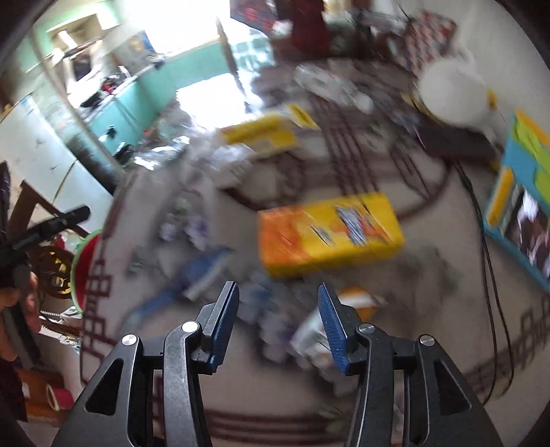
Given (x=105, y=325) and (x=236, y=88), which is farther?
(x=236, y=88)

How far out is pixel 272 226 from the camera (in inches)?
8.11

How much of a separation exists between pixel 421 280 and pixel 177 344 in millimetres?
229

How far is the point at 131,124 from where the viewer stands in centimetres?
168.8

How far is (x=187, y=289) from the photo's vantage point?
23.2cm

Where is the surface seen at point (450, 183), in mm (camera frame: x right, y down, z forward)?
(261, -72, 231)

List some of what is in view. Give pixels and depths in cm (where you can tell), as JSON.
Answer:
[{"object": "box", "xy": [329, 232], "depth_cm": 19.2}, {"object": "bin", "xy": [86, 271]}]

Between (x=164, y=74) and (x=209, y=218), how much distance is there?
2757 mm

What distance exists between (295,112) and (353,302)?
0.266 metres

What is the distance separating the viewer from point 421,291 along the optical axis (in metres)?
0.180

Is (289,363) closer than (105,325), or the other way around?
(289,363)

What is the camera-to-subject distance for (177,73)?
6.008ft

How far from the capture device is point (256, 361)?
0.596ft

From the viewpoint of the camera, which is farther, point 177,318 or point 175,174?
point 175,174

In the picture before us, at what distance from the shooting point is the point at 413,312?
0.173 meters

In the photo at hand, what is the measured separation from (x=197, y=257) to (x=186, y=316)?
7.4cm

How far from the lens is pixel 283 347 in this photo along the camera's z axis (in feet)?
0.606

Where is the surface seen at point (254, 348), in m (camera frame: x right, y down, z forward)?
(-0.021, 0.116, 0.188)
